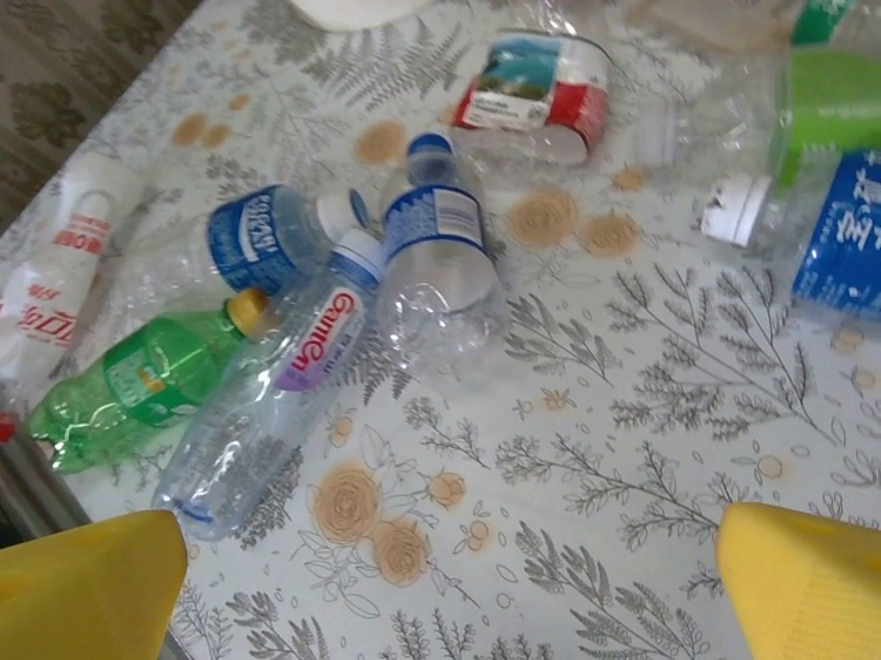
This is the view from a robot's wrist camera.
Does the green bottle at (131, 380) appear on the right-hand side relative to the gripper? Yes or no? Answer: no
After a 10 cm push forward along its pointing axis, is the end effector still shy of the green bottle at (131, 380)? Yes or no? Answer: yes
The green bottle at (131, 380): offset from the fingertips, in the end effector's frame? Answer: left by 17.7 cm, then down by 8.2 cm, then forward by 19.3 cm
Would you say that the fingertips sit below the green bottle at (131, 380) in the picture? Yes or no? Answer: yes
